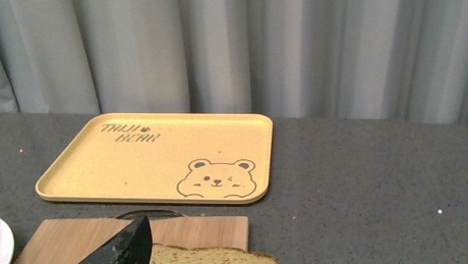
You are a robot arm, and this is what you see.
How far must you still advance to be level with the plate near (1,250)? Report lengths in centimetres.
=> 22.3 cm
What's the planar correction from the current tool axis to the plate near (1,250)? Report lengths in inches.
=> 11.5 in to the left; 9.5 in down
